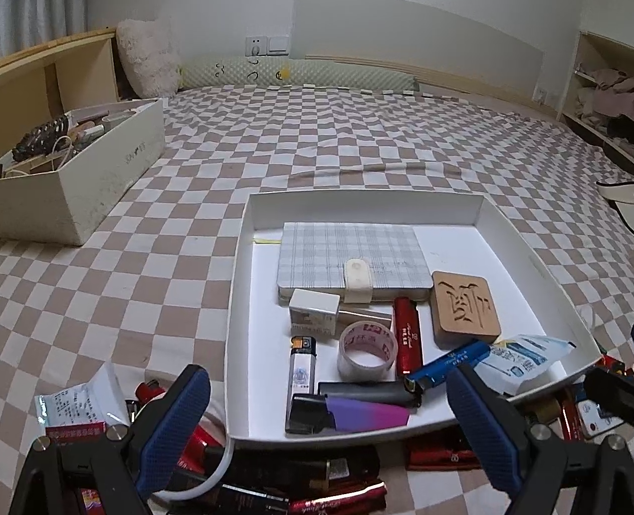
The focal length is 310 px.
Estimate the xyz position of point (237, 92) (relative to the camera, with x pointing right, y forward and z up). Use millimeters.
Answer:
(-264, 884, 548)

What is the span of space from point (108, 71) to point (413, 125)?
947 millimetres

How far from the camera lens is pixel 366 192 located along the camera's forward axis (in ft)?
1.177

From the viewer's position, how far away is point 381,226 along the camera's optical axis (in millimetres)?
344

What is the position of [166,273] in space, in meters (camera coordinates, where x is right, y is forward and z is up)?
(-0.162, 0.303, -0.015)

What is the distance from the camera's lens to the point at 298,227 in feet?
1.113

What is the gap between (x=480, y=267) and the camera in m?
0.333

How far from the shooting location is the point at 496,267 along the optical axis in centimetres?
33.4

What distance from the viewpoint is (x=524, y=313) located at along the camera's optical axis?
0.280 metres

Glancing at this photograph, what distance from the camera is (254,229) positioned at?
14.40 inches

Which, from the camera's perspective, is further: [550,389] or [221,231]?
[221,231]

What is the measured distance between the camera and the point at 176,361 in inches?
8.80

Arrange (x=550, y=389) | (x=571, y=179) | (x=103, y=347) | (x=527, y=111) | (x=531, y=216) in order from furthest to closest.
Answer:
(x=527, y=111) → (x=571, y=179) → (x=531, y=216) → (x=103, y=347) → (x=550, y=389)

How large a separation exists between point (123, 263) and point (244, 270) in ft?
0.521

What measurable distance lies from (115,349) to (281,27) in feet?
3.981

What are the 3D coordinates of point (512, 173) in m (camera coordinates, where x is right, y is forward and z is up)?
(0.433, 0.566, 0.196)

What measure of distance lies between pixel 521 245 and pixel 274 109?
0.691 m

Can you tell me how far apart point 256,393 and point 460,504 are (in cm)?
17.5

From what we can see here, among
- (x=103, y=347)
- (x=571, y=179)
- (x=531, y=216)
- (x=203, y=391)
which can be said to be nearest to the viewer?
(x=203, y=391)

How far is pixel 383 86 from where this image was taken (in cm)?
100.2

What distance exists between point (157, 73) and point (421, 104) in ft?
2.873

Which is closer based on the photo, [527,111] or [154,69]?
[154,69]
